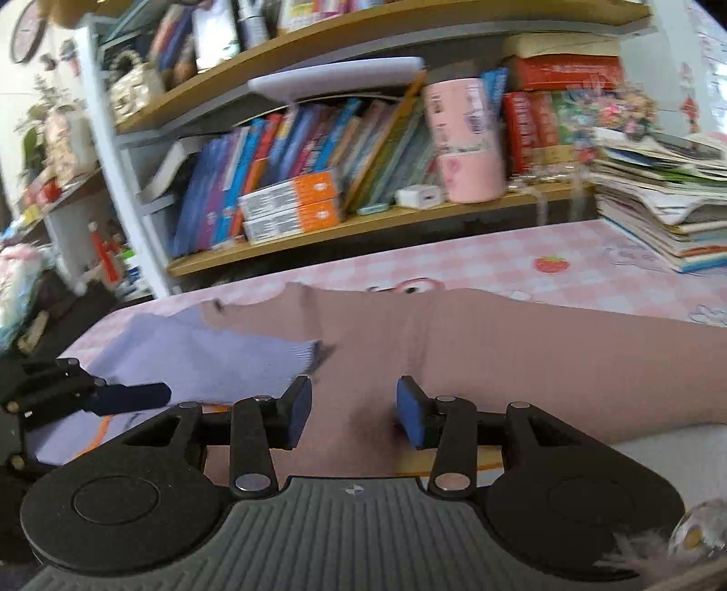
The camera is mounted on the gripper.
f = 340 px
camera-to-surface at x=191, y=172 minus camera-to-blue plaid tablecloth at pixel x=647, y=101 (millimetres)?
Not in view
Tell me if the surface at x=116, y=185 is nearer to the camera than 1000mm.
Yes
Locate the pink checked tablecloth and estimate the distance from the camera (millimetres).
x=477, y=255, 359mm
What's the range from the camera to the wooden bookshelf at pixel x=364, y=223 (millimetres)?
462
